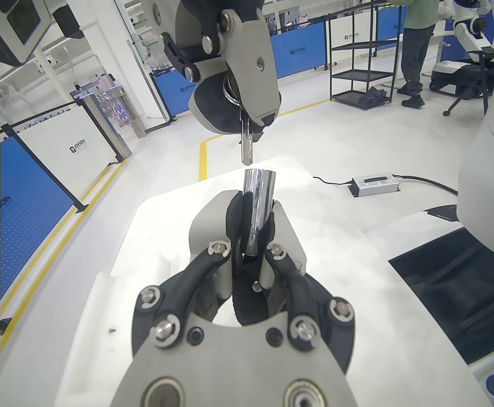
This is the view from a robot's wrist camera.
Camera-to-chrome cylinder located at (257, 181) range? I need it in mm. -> approx. 117 mm
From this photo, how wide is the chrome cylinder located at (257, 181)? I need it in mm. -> approx. 17 mm
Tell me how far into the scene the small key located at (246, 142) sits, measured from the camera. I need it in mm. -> approx. 124 mm
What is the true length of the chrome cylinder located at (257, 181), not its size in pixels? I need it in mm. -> approx. 54 mm
